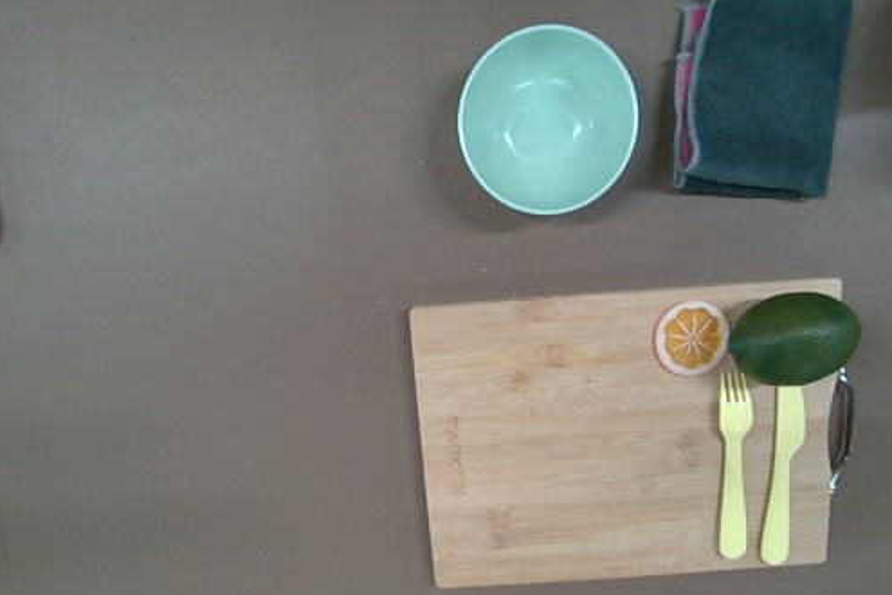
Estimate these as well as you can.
Down or up: in the picture, where is the green bowl at pixel x=548, y=109 compared with the cutting board at pixel x=572, y=458?

up

Is the green bowl at pixel x=548, y=109 under 260 mm wide? Yes or no?

yes

